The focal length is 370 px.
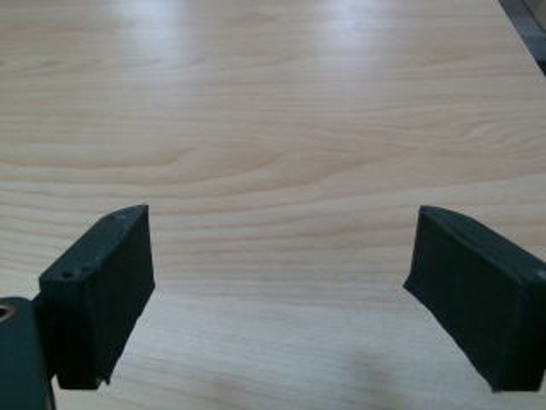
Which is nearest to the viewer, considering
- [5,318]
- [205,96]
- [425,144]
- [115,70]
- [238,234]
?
[5,318]

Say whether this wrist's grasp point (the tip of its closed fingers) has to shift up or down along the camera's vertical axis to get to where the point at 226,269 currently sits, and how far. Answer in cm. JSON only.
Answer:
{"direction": "down", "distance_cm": 2.1}

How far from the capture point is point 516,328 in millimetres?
68

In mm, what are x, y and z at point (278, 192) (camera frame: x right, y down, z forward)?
(3, -6, 183)

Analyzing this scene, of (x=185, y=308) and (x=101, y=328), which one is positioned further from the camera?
(x=185, y=308)

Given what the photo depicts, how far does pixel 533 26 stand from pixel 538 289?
2037 millimetres

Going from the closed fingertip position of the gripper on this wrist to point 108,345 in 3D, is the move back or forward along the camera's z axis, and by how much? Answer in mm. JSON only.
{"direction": "back", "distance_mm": 41}

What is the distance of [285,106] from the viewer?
225mm

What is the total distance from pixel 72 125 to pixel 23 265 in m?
0.10

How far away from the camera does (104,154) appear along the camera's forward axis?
20.8 cm

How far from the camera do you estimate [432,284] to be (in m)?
0.09

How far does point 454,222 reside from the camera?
0.09m

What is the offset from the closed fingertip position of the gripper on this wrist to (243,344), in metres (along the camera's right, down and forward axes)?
(-0.013, 0.045, 0.024)

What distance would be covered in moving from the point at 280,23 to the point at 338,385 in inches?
10.47

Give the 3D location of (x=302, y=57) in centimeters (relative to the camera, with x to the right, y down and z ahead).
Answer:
(2.0, -10.3, 25.9)

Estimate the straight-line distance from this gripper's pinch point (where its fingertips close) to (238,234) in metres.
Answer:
0.06

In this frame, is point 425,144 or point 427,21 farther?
point 427,21

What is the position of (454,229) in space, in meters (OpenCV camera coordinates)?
(0.040, 0.006, 0.085)

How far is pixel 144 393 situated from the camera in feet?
0.42

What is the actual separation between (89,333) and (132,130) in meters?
0.18

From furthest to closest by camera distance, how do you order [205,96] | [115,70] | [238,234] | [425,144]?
1. [115,70]
2. [205,96]
3. [425,144]
4. [238,234]

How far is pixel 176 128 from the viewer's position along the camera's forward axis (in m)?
0.22

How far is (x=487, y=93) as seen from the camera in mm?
221

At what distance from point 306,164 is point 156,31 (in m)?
0.20

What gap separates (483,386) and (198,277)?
0.11m

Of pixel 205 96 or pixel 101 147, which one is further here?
pixel 205 96

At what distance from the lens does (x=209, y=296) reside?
15.0cm
